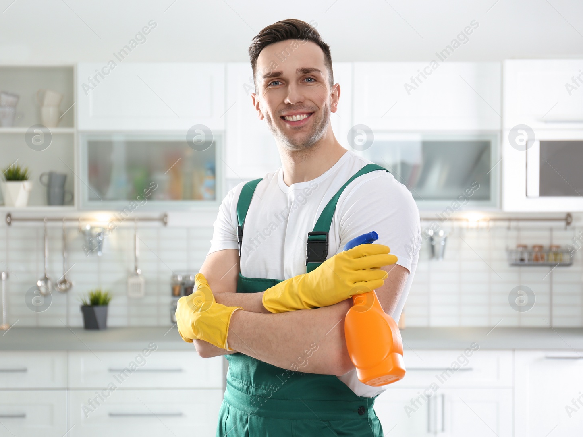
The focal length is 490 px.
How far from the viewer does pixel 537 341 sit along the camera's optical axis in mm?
2226

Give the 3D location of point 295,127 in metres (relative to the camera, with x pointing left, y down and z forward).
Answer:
(-0.01, -0.19, 1.04)

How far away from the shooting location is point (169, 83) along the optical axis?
233cm

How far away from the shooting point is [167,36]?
261cm

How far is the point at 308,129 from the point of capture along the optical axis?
105cm

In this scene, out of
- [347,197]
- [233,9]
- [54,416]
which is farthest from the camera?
[233,9]

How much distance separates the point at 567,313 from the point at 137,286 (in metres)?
2.27

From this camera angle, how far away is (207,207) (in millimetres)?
2378

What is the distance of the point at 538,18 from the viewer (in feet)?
8.59

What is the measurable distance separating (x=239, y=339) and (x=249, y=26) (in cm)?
208

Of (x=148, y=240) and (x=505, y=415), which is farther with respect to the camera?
(x=148, y=240)

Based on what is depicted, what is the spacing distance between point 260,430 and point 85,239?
1903 millimetres

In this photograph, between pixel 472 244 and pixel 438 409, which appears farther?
pixel 472 244

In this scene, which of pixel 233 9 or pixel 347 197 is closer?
pixel 347 197

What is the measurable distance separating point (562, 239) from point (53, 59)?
2876mm

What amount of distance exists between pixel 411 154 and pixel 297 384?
161cm

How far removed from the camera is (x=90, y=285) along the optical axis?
264 centimetres

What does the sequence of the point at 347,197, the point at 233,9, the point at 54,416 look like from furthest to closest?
the point at 233,9, the point at 54,416, the point at 347,197

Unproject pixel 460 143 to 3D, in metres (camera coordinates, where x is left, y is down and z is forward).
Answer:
(-0.80, -0.36, 2.37)

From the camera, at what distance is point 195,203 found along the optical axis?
2389 mm

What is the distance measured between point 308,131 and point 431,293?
1.87m

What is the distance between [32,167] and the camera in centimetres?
255

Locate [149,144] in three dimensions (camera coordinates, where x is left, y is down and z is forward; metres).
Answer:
(0.69, -0.36, 2.39)
